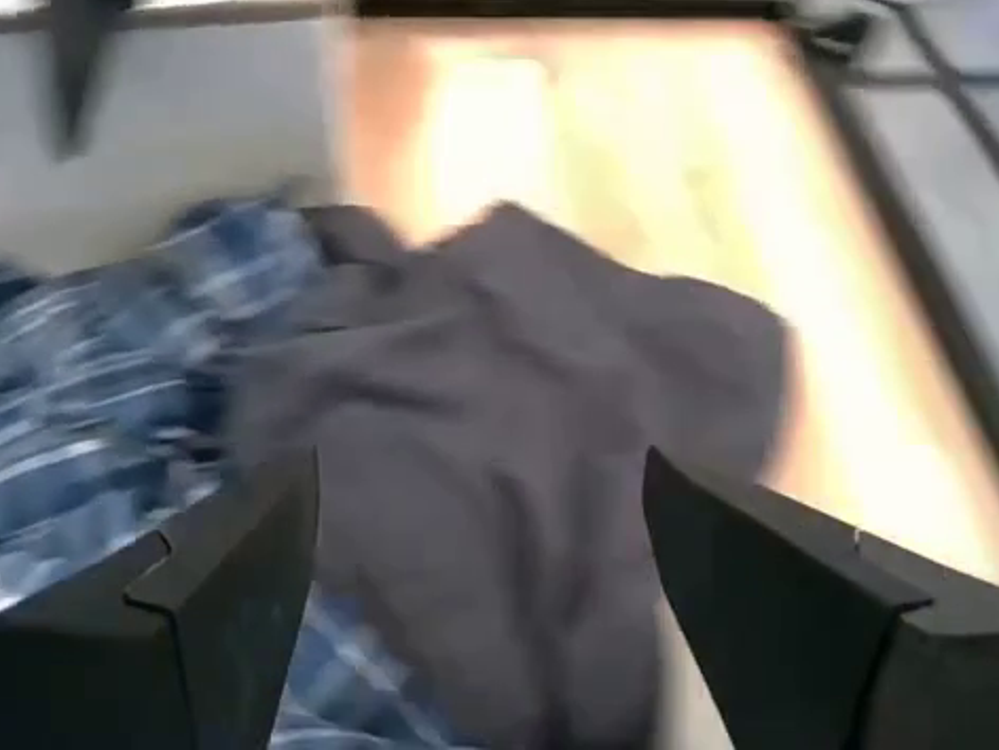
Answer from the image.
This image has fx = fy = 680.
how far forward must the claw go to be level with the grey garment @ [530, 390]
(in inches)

8 inches

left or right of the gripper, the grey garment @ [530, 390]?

right

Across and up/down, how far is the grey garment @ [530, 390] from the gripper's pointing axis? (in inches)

right by 2 inches; down by 3 inches

